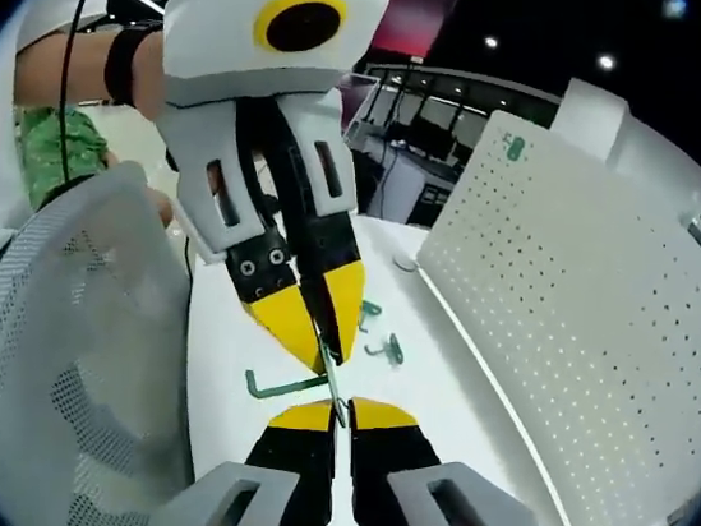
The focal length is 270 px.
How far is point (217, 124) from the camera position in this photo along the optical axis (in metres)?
0.084

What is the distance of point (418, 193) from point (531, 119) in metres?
2.365

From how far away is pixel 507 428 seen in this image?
0.291 meters

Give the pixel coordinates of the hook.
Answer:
(333, 381)

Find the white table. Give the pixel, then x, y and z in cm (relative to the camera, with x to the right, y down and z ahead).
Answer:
[441, 406], at (11.7, 18.2, 29.6)

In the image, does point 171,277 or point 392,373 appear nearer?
point 171,277

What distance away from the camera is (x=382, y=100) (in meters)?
4.419

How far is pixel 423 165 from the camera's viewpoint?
2.393 metres

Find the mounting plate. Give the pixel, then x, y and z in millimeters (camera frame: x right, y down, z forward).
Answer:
(570, 328), at (294, 84, 264)

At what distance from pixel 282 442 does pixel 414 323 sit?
370mm

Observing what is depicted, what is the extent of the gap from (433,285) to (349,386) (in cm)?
31.0

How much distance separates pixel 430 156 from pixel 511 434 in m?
3.047

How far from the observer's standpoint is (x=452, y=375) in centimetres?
34.7

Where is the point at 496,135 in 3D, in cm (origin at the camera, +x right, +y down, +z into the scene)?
(26.0, -22.9, 39.3)

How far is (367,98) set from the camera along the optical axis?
0.664 meters

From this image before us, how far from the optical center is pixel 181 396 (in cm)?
20.2

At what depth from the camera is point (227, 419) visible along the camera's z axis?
19.6 cm

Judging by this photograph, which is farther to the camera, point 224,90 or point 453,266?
point 453,266

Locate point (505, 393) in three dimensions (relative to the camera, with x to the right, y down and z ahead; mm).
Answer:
(245, 202, 337)

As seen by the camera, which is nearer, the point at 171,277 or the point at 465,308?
the point at 171,277
